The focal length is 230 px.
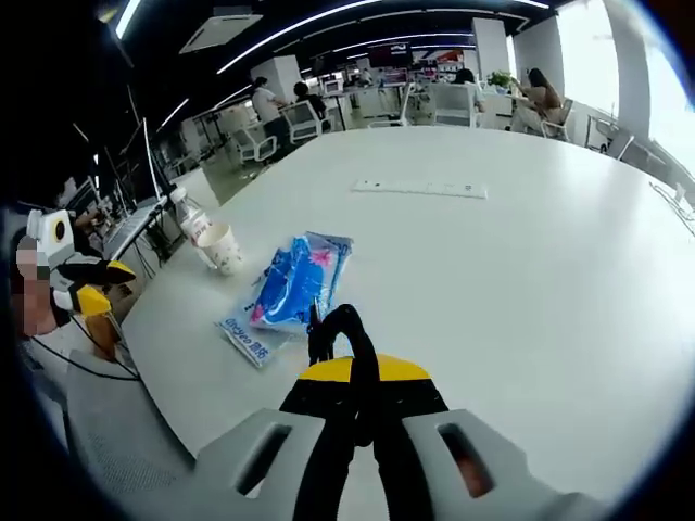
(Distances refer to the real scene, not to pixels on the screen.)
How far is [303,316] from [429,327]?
0.468 ft

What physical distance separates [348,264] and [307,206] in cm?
22.1

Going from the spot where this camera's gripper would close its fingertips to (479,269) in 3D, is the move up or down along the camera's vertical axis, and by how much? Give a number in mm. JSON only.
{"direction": "up", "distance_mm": 34}

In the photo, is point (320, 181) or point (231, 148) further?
point (231, 148)

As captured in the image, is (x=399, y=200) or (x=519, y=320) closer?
(x=519, y=320)

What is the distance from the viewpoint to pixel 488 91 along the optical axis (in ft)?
7.06

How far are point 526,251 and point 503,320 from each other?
0.13m

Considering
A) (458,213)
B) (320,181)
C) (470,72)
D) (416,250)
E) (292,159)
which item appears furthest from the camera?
(470,72)

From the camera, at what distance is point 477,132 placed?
70.5 centimetres

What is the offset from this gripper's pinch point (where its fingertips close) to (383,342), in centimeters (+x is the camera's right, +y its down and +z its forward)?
(1.6, 4.0, 10.5)

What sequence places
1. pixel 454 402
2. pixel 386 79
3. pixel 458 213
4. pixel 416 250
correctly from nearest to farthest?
pixel 454 402 → pixel 416 250 → pixel 458 213 → pixel 386 79

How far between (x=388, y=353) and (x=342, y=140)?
87.5cm

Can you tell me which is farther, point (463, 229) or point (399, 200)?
point (399, 200)

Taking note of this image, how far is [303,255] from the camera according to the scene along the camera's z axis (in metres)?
0.30

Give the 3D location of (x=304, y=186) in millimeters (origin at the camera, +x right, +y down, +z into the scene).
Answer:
(-143, -181, 584)

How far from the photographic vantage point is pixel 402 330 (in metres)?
0.24

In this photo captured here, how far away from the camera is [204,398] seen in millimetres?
202

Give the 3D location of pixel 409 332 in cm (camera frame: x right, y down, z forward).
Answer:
(5.6, 8.6, 23.5)

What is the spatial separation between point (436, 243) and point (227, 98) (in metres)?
5.78

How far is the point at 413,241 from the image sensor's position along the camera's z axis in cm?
33.9

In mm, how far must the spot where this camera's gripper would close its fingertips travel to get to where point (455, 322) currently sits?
141

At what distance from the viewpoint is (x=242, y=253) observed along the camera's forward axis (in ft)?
1.37

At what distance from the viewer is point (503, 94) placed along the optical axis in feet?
6.74

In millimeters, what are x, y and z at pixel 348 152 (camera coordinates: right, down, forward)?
(-35, -346, 731)

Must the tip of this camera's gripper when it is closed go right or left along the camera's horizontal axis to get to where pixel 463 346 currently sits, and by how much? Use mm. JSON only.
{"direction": "right", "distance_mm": 97}

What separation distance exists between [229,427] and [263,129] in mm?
3732

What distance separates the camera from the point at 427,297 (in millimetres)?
262
